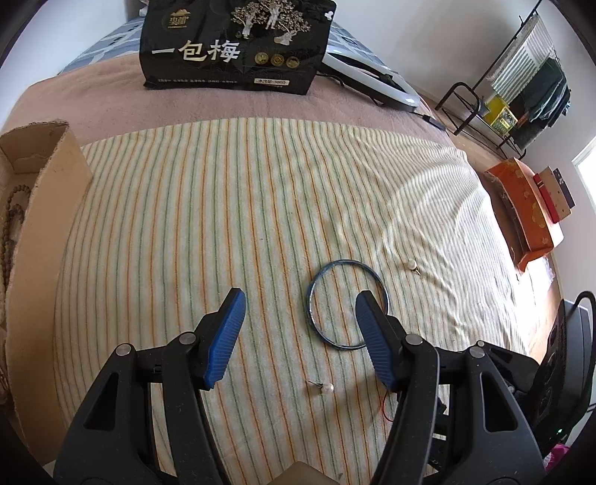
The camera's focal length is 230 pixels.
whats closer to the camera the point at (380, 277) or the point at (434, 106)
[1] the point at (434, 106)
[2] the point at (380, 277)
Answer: [2]
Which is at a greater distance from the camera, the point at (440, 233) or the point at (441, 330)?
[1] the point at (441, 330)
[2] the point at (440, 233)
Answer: [2]
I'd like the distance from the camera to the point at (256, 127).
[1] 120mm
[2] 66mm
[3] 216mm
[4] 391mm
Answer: [3]
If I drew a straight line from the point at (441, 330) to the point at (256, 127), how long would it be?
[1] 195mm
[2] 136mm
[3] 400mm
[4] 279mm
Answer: [4]
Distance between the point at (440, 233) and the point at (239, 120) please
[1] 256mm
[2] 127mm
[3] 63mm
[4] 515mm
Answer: [1]
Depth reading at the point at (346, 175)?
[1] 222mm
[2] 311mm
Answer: [1]
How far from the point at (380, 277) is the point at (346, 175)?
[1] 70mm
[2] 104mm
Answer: [2]
